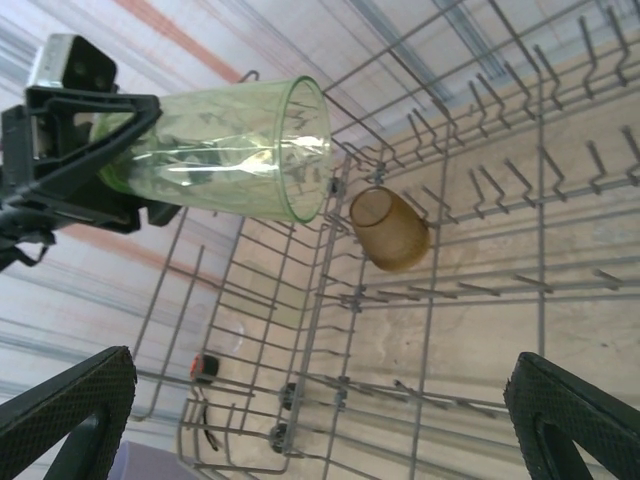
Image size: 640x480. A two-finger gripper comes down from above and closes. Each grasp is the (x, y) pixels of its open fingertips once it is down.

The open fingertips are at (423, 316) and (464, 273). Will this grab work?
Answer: Yes

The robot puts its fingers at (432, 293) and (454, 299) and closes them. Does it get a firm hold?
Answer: No

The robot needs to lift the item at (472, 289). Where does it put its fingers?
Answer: [[421, 317], [461, 271]]

